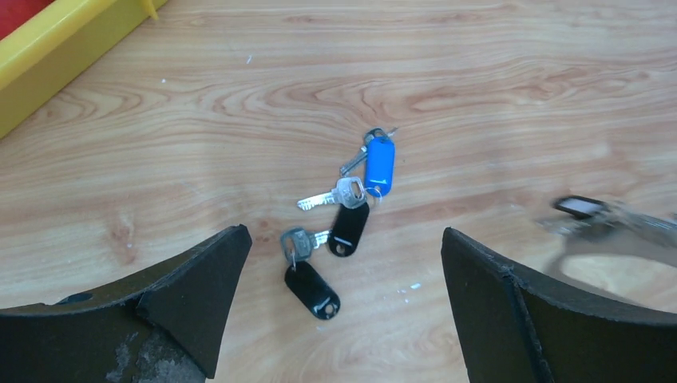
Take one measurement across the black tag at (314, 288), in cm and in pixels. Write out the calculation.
Actual span ≈ 2.1 cm
Endpoints: (301, 300), (324, 280)
Span in the image = sqrt((324 - 301)^2 + (300 - 280)^2) = 30 px
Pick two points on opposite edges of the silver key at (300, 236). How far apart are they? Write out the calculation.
Actual span ≈ 2.1 cm
Endpoints: (294, 228), (312, 250)
Span in the image = sqrt((312 - 294)^2 + (250 - 228)^2) = 28 px
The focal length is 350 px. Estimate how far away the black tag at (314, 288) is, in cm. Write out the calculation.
Depth = focal length * actual span / span in the image = 350 * 2.1 / 30 = 24.5 cm
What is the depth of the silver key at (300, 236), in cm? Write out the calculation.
Depth = focal length * actual span / span in the image = 350 * 2.1 / 28 = 26.2 cm
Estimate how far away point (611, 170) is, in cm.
33.6
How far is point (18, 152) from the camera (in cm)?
22.0
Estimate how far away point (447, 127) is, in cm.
30.0
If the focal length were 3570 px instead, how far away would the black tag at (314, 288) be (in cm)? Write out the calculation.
Depth = focal length * actual span / span in the image = 3570 * 2.1 / 30 = 249.9 cm
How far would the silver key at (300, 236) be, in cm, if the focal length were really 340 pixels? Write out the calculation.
Depth = focal length * actual span / span in the image = 340 * 2.1 / 28 = 25.5 cm
